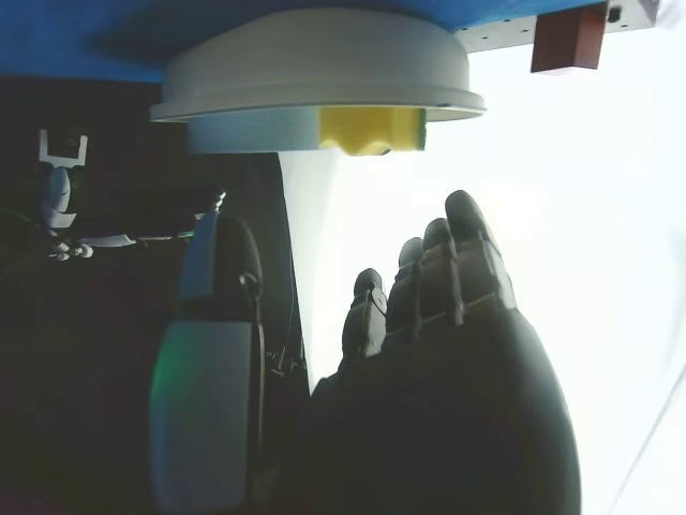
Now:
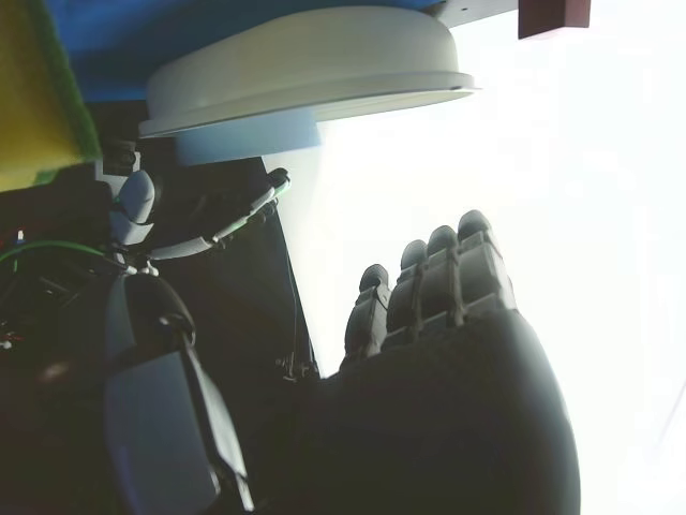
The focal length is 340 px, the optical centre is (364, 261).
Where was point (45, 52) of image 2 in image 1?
moved
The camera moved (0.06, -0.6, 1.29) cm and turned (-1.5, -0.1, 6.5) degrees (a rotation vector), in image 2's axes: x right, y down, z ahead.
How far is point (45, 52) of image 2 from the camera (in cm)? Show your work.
In image 1: it moved, so can't triangulate
Estimated depth ≈ 9.1 cm
